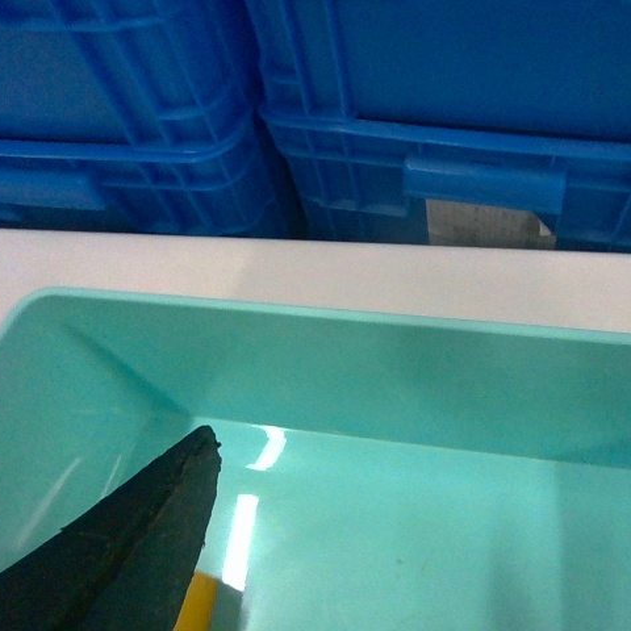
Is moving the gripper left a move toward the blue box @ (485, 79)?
No
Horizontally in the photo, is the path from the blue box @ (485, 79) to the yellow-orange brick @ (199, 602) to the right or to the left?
Left
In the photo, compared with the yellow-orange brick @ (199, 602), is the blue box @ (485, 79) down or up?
Up
